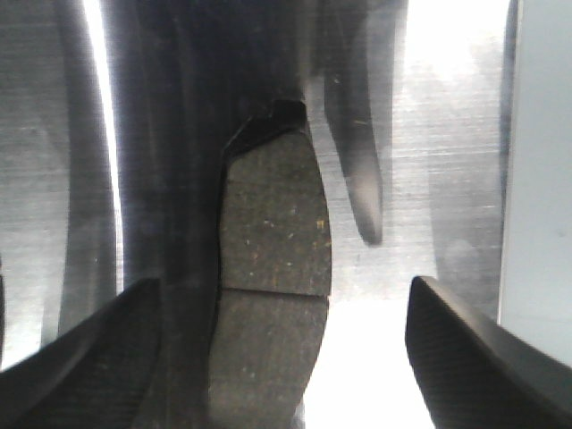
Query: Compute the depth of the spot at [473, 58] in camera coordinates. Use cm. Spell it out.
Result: fourteen centimetres
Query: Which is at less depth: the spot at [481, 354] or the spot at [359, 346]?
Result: the spot at [481, 354]
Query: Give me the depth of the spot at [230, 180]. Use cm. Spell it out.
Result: thirteen centimetres
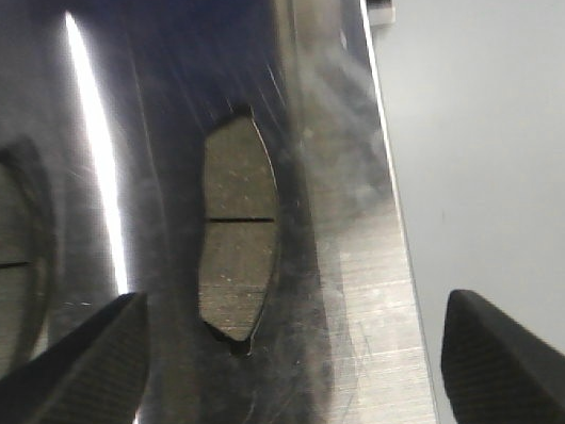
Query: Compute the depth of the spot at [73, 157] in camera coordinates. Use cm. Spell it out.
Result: twenty-six centimetres
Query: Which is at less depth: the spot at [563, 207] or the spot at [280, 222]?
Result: the spot at [280, 222]
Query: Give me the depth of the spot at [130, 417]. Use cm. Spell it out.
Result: ten centimetres
